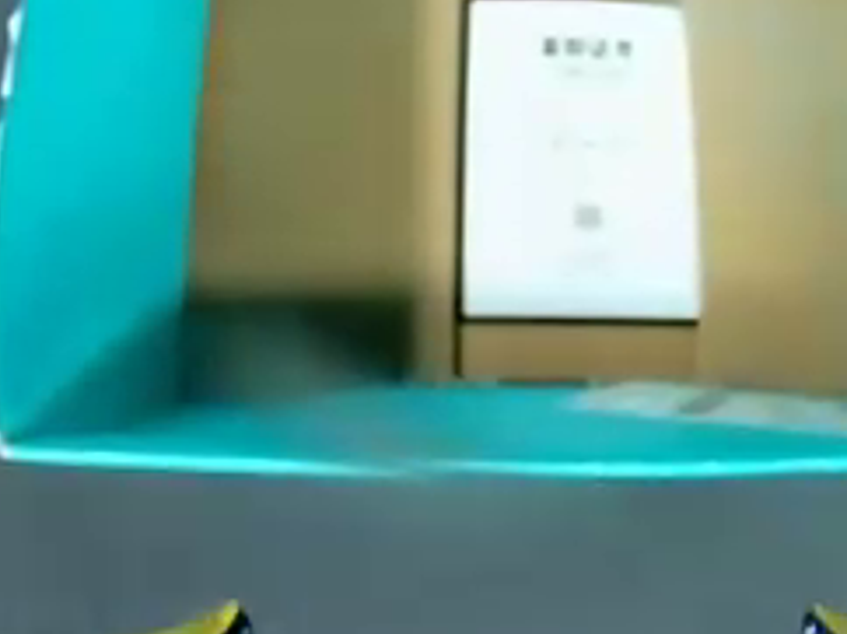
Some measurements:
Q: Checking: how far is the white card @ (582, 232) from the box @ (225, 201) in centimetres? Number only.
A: 17.8
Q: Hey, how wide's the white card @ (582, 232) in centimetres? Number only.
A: 10.8
